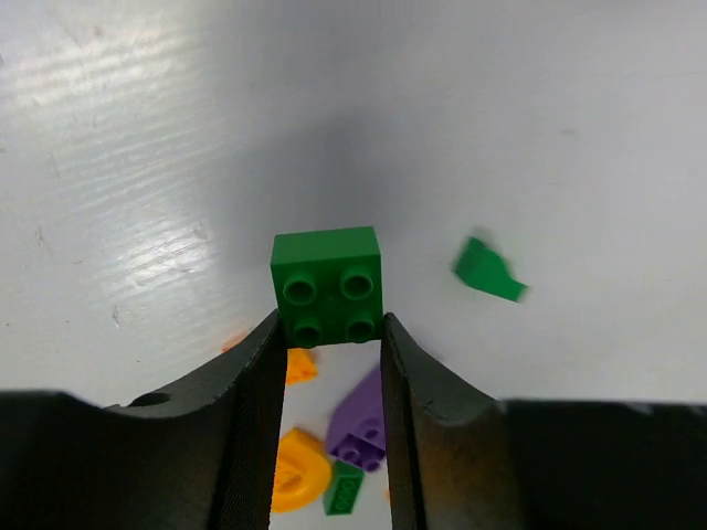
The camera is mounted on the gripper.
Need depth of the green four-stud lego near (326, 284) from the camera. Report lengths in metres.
0.126 metres
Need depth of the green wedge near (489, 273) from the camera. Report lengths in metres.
0.192 metres
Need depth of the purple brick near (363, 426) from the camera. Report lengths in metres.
0.207 metres
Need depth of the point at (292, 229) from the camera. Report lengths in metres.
0.177 metres
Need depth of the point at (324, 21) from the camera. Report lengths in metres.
0.148 metres
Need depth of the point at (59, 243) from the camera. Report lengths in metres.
0.159 metres
